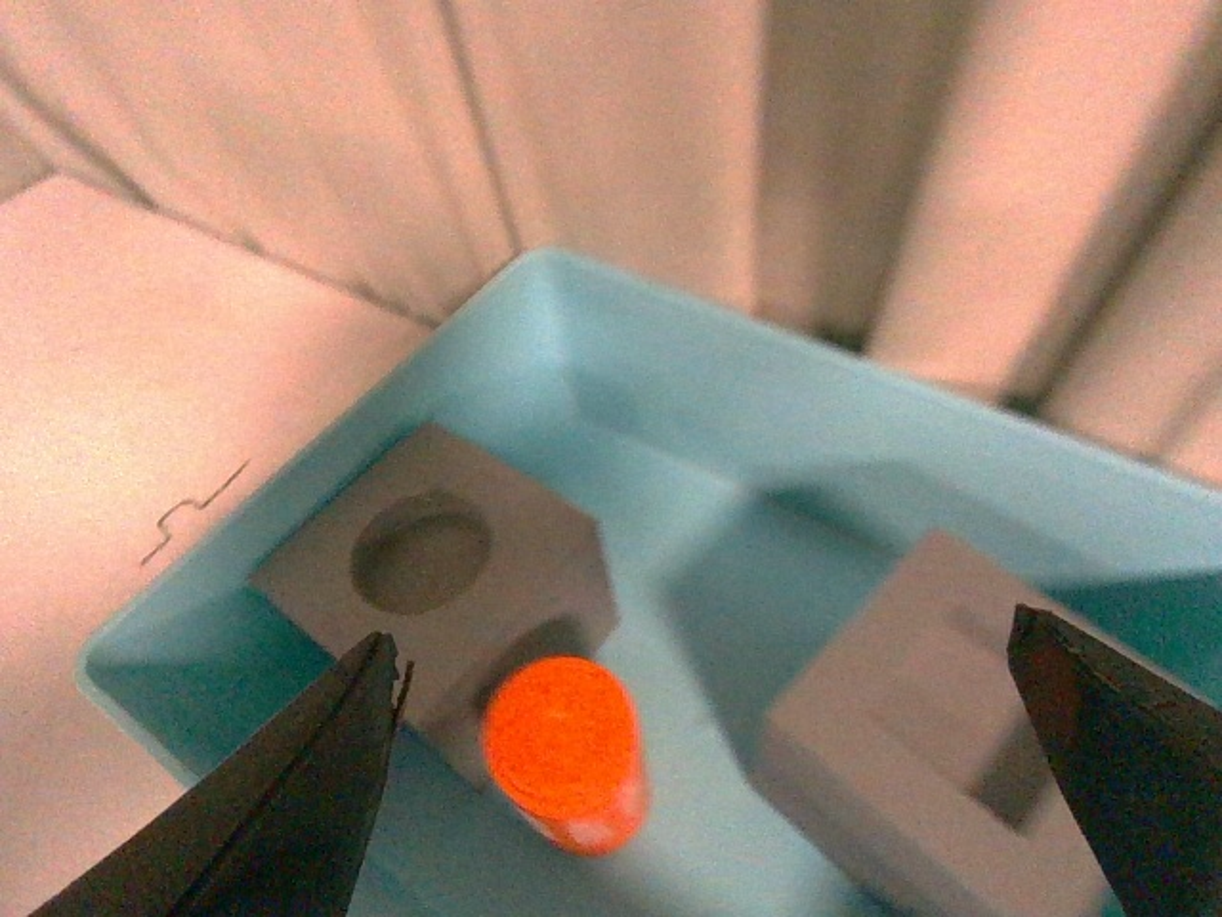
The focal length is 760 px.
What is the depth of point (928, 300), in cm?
24.6
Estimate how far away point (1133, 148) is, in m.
0.18
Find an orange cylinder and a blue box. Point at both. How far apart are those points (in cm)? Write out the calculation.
Orange cylinder: at (562, 734), depth ≈ 21.2 cm
Blue box: at (757, 469), depth ≈ 33.2 cm
Gap in the image plane ≈ 10.7 cm
Depth gap = 33.2 - 21.2 = 12.0 cm
Straight-line distance = √(gap in the image plane² + depth gap²) = √(10.7² + 12.0²) = 16.1 cm
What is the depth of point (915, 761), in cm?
19.7
